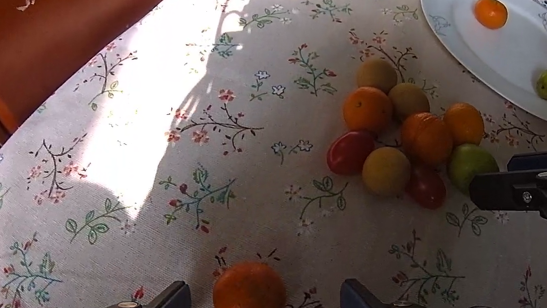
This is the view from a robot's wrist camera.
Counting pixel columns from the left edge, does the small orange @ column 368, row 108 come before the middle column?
No.

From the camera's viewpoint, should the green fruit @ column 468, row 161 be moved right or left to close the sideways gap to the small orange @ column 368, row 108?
Left.

